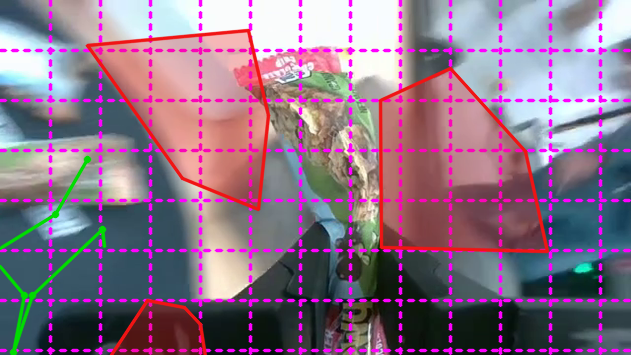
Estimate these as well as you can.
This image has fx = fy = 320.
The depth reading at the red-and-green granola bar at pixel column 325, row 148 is 0.09 m.
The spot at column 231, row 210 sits 0.23 m from the camera.
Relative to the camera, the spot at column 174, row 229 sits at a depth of 0.20 m.
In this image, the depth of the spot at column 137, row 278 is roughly 0.18 m.
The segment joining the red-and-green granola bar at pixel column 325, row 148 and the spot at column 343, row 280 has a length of 0.04 m.
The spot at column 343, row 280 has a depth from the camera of 0.09 m.
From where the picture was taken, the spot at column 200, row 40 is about 0.23 m away.
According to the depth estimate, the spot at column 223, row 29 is 0.24 m from the camera.
